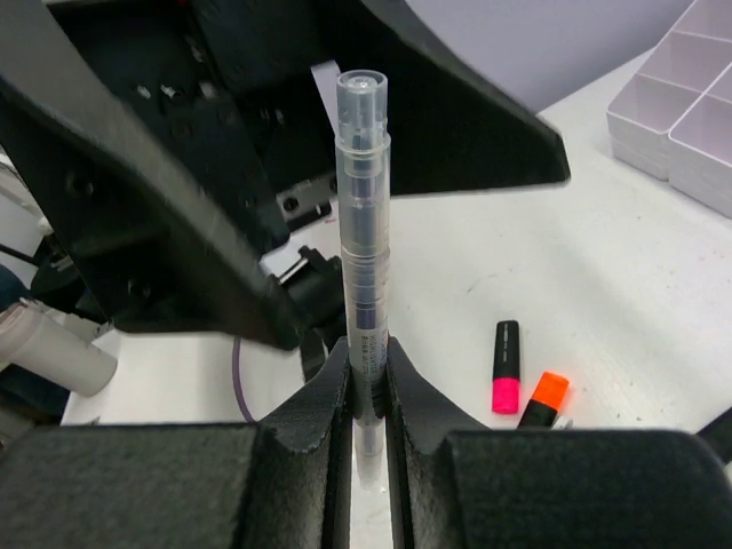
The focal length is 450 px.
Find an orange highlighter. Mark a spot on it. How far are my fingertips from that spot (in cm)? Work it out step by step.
Where the fingertips would meet: pixel (370, 335), depth ≈ 14.9 cm
Orange highlighter: pixel (542, 408), depth ≈ 41.5 cm
Ahead = object depth - fingertip depth = 41.5 - 14.9 = 26.6 cm
Right of the fingertips ≈ 15.7 cm
Down from the fingertips ≈ 10.0 cm
Total distance = √(ahead² + right² + down²) = √(26.6² + 15.7² + 10.0²) = 32.5 cm
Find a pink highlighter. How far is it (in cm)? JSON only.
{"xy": [507, 357], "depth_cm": 46.3}
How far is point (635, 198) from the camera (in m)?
0.53
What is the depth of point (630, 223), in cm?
51.4
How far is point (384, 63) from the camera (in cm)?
14.1
